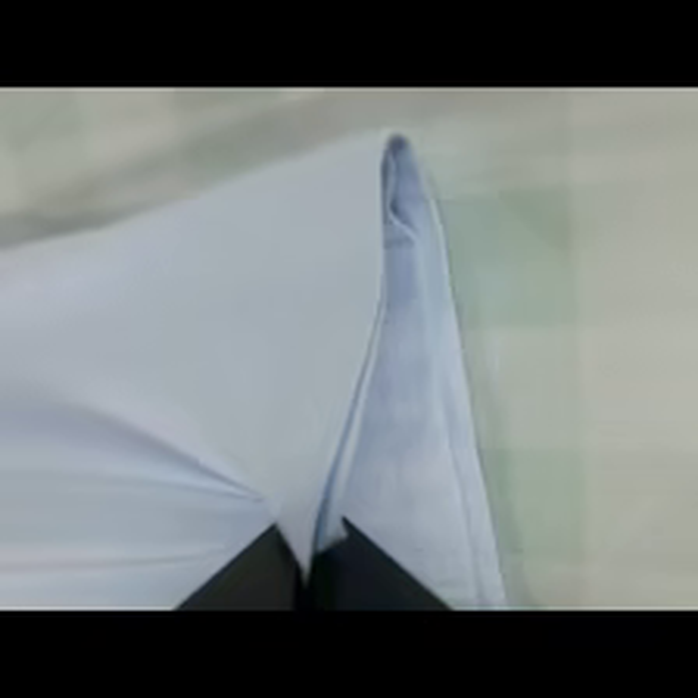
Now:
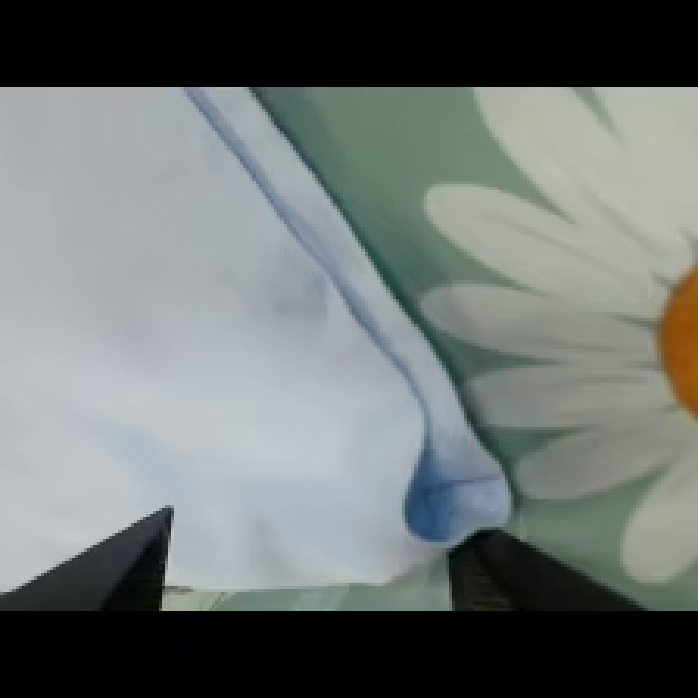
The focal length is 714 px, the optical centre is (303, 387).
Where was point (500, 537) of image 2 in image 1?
on the gripper
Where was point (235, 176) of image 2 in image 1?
out of view
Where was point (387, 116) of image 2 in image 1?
out of view
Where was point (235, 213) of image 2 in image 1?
out of view
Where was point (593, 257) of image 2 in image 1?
out of view
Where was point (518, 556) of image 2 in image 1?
on the gripper
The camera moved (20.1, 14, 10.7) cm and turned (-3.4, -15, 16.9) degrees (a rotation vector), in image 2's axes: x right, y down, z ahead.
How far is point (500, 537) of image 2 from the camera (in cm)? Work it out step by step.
Same point in image 1: it moves with the camera, so can't triangulate
Estimated depth ≈ 16.9 cm
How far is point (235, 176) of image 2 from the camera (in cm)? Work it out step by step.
Same point in image 1: out of view, so can't triangulate
Estimated depth ≈ 15.3 cm
